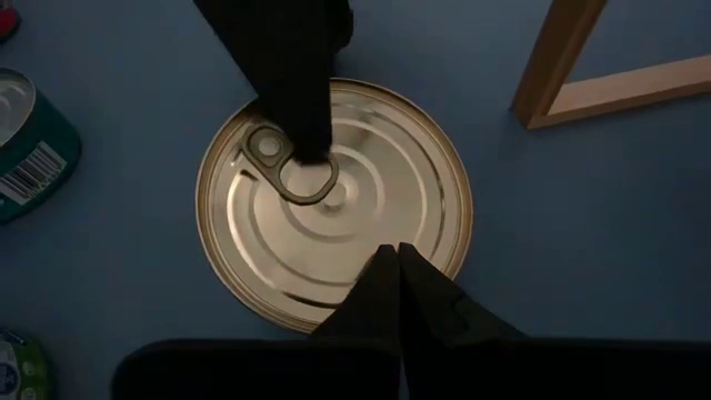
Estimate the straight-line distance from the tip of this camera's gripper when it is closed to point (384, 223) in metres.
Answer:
0.023

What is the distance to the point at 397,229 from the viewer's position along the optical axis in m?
0.129

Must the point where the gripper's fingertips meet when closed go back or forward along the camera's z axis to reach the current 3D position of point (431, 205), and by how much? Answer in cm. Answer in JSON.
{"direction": "forward", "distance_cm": 2.2}

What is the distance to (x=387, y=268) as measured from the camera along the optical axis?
0.088 m

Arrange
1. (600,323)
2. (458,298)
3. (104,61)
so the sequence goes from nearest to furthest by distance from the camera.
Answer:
(458,298) < (600,323) < (104,61)

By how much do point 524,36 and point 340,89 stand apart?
10.5cm

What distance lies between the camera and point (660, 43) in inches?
6.88

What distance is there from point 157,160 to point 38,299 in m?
0.064

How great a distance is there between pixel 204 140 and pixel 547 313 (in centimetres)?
14.7

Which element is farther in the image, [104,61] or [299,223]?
[104,61]

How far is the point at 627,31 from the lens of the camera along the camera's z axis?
0.180m

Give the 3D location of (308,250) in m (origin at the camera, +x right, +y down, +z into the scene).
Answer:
(-0.017, 0.017, 0.125)

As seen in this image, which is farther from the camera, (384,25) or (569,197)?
(384,25)

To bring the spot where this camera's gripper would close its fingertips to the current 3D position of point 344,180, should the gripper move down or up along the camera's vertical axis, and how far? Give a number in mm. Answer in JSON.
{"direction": "up", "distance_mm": 27}

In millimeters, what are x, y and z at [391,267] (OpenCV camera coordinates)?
(8, 16, 89)

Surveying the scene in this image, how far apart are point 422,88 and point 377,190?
61 millimetres

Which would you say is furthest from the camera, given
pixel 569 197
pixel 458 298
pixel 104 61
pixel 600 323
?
pixel 104 61

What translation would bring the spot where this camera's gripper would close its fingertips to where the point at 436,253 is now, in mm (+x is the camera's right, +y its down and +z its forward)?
(16, -1, 15)

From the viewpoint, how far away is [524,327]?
11.6 centimetres

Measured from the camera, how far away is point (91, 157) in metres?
0.151

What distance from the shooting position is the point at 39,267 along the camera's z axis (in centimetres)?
13.0

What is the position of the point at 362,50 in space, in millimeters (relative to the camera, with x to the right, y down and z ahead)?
(2, -75, 177)

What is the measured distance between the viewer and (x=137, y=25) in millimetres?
189

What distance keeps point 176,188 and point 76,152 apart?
0.050m

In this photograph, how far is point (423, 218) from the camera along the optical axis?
0.425 ft

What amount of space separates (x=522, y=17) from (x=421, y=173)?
0.117 meters

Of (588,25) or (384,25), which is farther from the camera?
(384,25)
